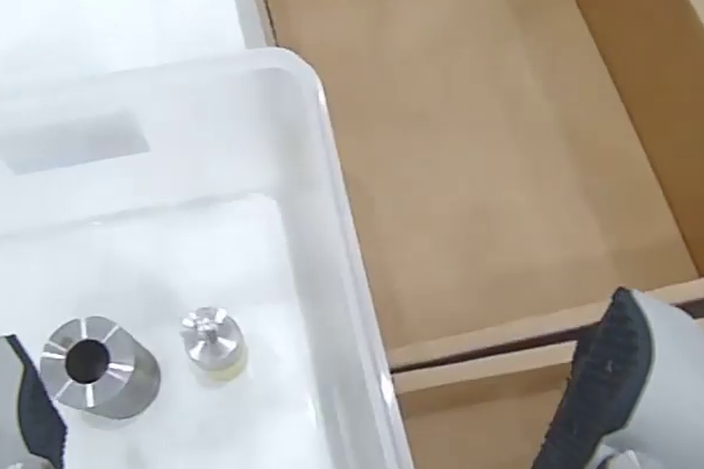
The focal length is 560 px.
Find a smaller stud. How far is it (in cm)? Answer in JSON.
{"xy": [213, 341], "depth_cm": 23.1}
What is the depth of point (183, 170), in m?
0.272
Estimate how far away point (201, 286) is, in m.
0.288
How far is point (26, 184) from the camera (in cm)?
25.3
